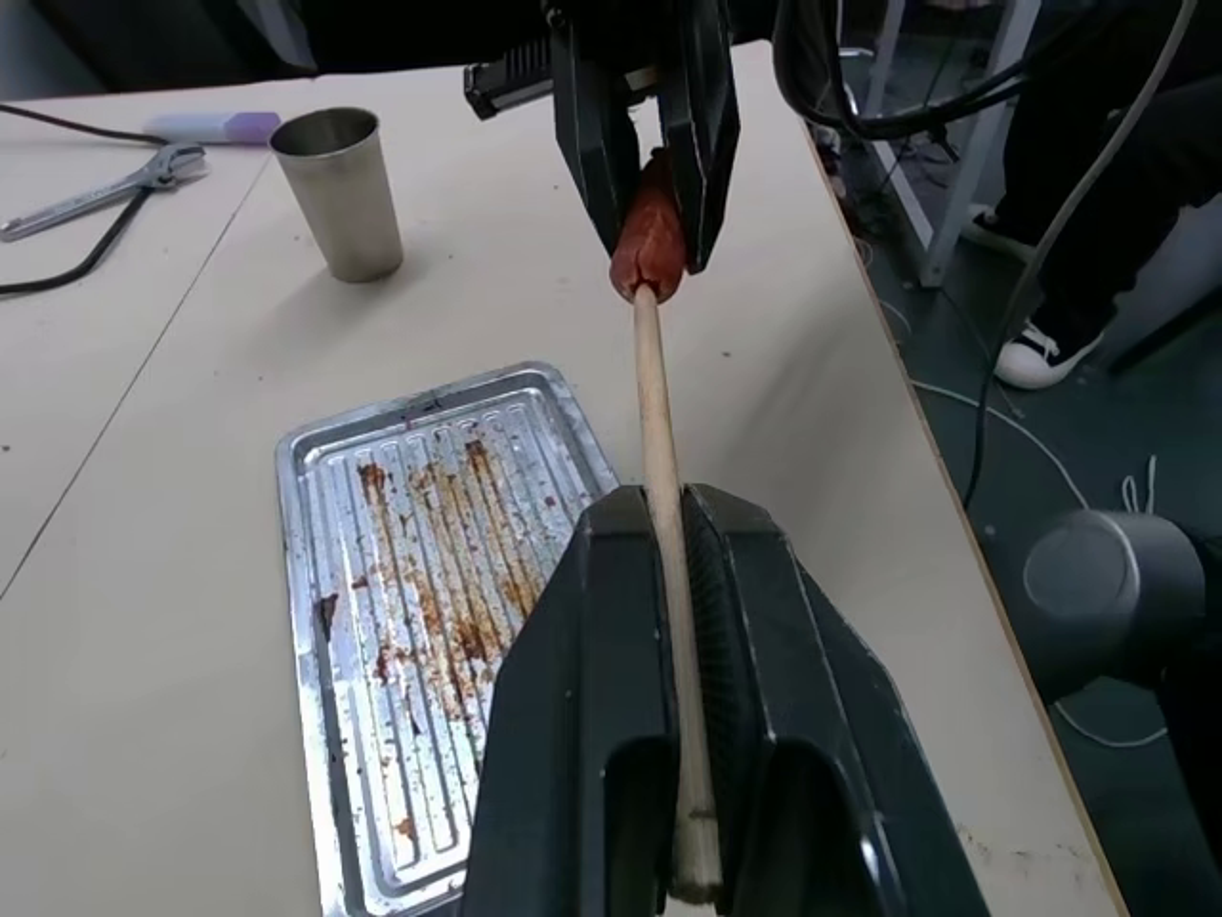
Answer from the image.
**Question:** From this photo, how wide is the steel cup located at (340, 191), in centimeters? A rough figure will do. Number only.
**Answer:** 5

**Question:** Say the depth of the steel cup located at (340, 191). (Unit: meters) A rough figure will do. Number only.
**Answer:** 0.40

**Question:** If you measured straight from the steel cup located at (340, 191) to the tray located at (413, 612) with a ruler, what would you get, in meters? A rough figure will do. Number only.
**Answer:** 0.24

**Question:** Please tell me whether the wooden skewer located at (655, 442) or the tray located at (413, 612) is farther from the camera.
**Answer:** tray

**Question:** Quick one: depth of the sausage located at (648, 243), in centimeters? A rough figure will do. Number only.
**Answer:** 15

